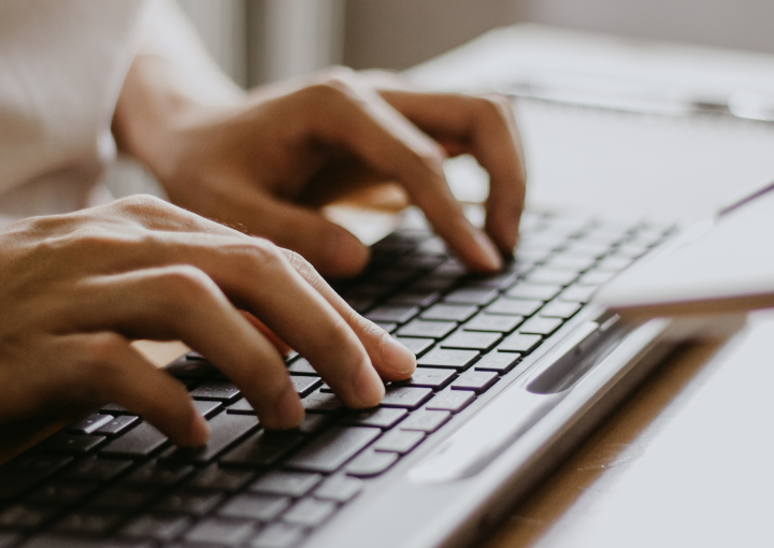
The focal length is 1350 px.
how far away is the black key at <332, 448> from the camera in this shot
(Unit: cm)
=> The black key at <332, 448> sits about 41.4 centimetres away.
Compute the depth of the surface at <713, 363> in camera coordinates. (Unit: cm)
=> The depth is 50.4 centimetres.
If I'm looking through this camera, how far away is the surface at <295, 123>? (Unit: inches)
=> Approximately 23.9 inches.
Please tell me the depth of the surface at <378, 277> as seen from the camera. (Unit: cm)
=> Its depth is about 55.7 centimetres.
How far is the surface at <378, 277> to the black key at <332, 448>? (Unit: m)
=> Close to 0.153 metres.
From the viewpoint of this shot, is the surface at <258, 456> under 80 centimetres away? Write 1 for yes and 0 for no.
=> 1
